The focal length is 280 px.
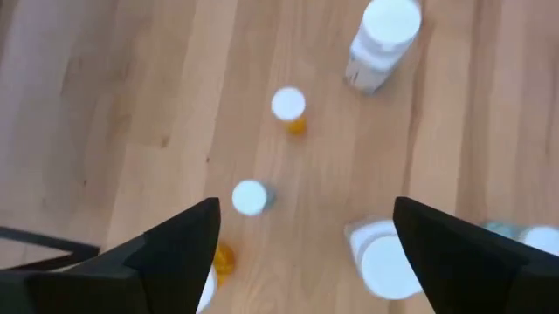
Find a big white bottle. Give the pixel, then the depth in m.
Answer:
(383, 263), 0.173 m

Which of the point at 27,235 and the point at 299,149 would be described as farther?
the point at 27,235

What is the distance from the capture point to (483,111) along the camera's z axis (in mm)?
254

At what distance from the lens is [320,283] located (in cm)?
25.6

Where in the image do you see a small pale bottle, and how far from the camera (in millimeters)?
(251, 196), 211 millimeters

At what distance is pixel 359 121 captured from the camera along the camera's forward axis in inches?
10.51

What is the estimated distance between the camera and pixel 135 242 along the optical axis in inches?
2.73

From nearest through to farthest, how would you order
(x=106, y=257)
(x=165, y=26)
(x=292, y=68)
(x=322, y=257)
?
(x=106, y=257) → (x=322, y=257) → (x=292, y=68) → (x=165, y=26)

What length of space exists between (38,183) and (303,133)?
29.0cm

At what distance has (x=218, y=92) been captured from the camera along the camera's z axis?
0.945 feet

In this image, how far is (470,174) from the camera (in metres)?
0.249

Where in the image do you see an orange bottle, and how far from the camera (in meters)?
(293, 110), 0.216 meters

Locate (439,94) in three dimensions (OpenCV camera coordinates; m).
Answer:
(0.146, -0.060, 0.260)

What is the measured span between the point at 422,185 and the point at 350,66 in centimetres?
12.4

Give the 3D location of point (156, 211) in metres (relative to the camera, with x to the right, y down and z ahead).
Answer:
(-0.125, 0.052, 0.283)

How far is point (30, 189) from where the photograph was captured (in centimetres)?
30.4

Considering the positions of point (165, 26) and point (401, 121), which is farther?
point (165, 26)

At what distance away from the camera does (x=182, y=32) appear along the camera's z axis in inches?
11.83

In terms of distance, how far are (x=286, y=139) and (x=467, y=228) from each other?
209 millimetres

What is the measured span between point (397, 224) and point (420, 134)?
18.3 centimetres
